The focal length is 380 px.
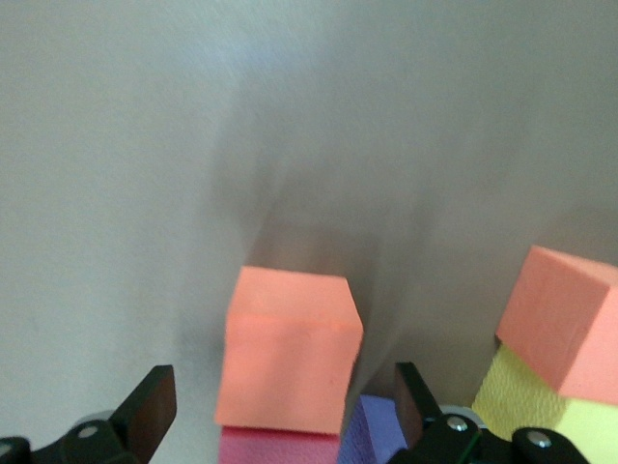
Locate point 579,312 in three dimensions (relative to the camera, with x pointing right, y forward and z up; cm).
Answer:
(13.4, 18.4, -3.9)

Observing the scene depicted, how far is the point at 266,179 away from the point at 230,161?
0.068 feet

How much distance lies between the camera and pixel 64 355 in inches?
8.77

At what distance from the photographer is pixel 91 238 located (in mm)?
203

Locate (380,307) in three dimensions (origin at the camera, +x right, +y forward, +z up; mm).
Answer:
(43, 229, -45)

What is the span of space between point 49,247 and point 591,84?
311 mm

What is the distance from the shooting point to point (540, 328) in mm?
207

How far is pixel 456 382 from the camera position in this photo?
250 millimetres

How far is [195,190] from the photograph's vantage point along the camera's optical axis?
0.652ft

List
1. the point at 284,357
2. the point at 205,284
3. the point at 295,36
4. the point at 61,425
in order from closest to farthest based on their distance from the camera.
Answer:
the point at 284,357, the point at 295,36, the point at 205,284, the point at 61,425

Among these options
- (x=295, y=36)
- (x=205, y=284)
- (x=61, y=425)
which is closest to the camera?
(x=295, y=36)

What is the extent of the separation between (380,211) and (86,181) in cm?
16.0

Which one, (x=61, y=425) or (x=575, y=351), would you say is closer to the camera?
(x=575, y=351)

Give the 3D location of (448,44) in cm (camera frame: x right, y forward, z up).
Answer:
(7.1, 19.2, 9.8)

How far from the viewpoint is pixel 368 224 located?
0.700 feet

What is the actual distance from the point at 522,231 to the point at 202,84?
0.657ft

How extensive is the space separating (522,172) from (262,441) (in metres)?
0.20

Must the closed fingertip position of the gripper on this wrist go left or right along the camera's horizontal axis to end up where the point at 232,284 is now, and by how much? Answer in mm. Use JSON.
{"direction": "left", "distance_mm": 34}

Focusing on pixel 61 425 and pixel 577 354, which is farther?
pixel 61 425

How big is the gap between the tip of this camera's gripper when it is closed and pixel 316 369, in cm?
1.3

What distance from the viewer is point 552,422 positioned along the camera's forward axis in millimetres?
196

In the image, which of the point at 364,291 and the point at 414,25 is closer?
the point at 414,25

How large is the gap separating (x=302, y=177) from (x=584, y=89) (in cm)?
16.2

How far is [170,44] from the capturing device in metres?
0.18

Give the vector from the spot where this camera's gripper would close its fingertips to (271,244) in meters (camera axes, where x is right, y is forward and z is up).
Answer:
(-0.011, 0.046, 0.054)

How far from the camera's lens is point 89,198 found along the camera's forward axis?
0.20 m

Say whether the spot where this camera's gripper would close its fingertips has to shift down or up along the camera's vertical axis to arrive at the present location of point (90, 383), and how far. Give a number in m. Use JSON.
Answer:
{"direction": "down", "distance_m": 0.033}
